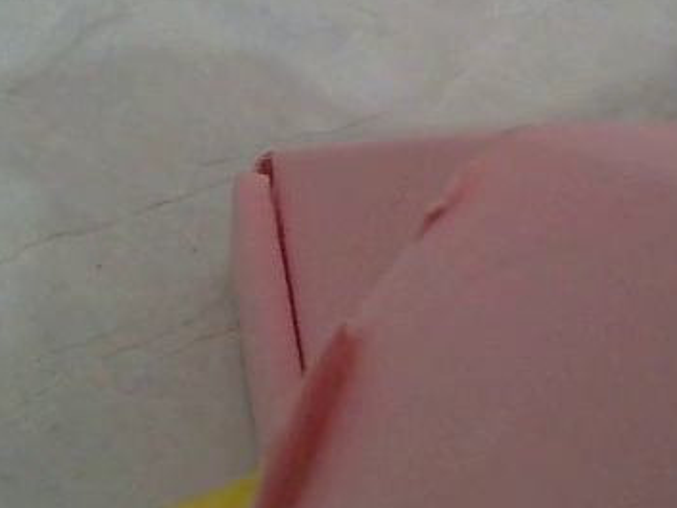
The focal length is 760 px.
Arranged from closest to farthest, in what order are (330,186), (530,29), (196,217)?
(330,186)
(196,217)
(530,29)

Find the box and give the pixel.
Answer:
(654, 376)

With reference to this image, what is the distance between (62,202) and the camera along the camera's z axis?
18.3 cm

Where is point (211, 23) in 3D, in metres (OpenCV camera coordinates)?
(-0.036, -0.067, 0.219)

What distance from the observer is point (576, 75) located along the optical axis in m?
0.241

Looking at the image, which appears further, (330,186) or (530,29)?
(530,29)

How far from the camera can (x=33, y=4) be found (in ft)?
0.688

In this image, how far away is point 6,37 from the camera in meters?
0.203

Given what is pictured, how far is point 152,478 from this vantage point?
15.7 centimetres

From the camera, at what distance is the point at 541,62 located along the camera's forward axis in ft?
0.791

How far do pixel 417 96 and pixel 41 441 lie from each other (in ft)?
0.440

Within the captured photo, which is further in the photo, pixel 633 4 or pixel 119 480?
pixel 633 4

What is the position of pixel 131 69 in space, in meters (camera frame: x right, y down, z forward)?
(-0.055, -0.050, 0.206)

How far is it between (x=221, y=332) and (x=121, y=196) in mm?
43

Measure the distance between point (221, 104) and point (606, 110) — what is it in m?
0.123

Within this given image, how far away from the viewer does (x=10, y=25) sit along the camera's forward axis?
20.5cm

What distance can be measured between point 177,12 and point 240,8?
0.061ft

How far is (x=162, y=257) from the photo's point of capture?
18.1 centimetres
